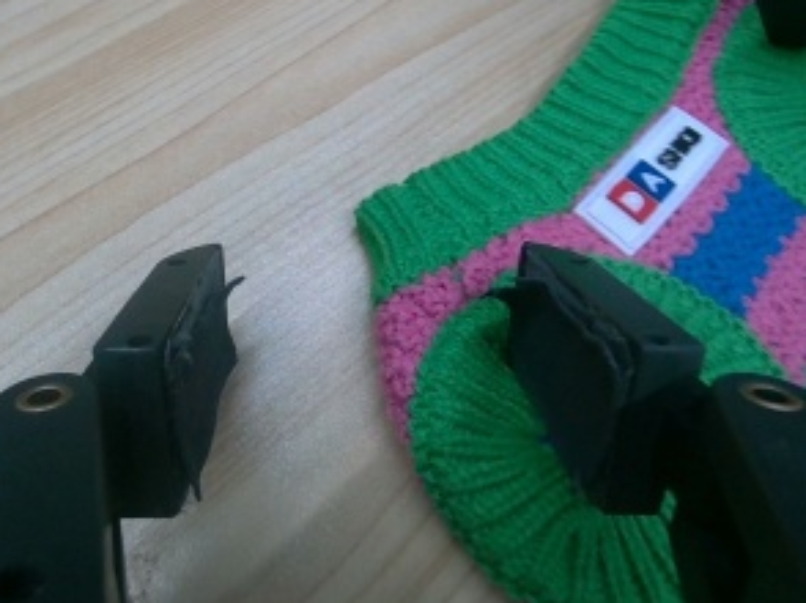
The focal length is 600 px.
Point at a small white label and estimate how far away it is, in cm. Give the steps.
Location: (645, 185)
Edge pixels: (625, 152), (681, 205)
Span in pixels = sqrt((681 - 625)^2 + (205 - 152)^2) = 77 px
Real span: about 1.4 cm
Depth = focal length * real span / span in pixels = 600 * 1.4 / 77 = 10.9 cm
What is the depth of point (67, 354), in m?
0.107
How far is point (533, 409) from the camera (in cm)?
9.0
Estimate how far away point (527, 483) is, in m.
0.085
